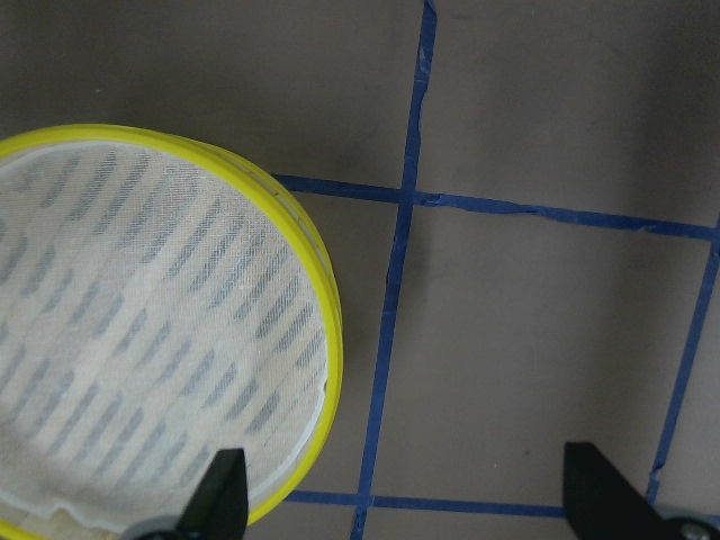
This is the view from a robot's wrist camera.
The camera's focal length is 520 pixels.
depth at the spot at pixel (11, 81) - 32.4 cm
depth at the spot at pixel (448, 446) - 40.2 cm
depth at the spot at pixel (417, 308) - 37.6 cm
